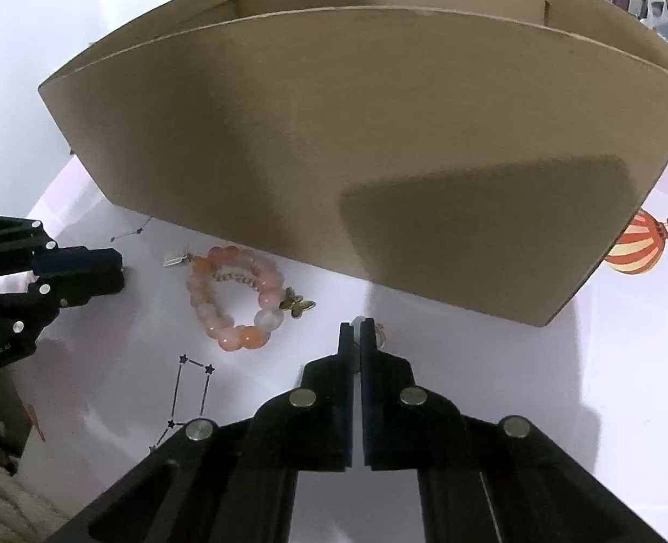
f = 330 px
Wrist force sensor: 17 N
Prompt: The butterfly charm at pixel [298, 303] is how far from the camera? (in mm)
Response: 145 mm

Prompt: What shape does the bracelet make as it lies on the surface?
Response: A ring

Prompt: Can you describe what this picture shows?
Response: A black gripper reaches over a white surface with printed decorations, where a beaded bracelet lies near a brown cardboard box and another black gripper shows at the left.

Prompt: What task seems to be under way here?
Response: The gripper seems to be picking up a small item of jewellery beside the box.

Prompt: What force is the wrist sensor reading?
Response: The wrist force sensor reads 17 N.

